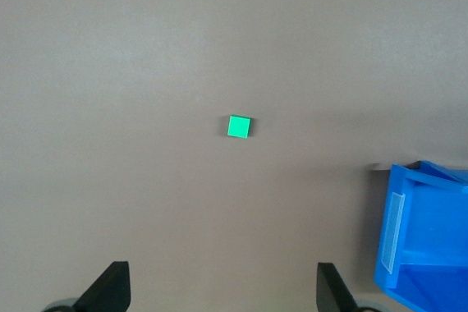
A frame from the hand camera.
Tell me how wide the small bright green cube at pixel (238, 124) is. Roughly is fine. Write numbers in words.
thirty-five millimetres

